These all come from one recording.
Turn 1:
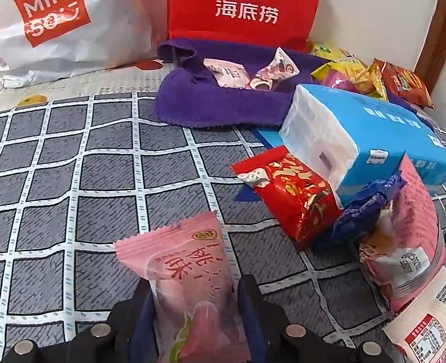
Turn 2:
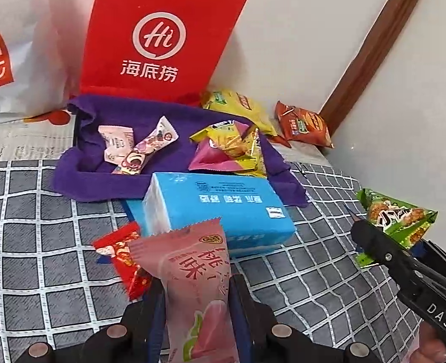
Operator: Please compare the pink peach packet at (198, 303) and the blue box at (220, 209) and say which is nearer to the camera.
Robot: The pink peach packet.
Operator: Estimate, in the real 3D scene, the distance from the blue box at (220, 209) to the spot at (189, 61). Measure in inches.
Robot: 11.1 in.
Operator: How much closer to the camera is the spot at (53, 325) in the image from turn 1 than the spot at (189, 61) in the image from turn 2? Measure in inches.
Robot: 12.8 in.
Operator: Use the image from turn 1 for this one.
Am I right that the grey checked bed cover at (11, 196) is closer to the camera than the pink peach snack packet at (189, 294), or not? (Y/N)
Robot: N.
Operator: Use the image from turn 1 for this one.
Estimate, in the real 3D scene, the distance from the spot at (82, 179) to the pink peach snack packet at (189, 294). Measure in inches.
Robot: 4.2 in.
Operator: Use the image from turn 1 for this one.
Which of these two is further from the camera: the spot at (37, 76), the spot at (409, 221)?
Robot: The spot at (37, 76).
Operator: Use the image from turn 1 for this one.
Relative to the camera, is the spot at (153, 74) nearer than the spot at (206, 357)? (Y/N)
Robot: N.
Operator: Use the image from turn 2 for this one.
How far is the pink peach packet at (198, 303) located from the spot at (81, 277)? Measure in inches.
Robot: 6.3 in.
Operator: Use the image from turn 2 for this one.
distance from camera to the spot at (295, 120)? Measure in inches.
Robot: 25.8 in.
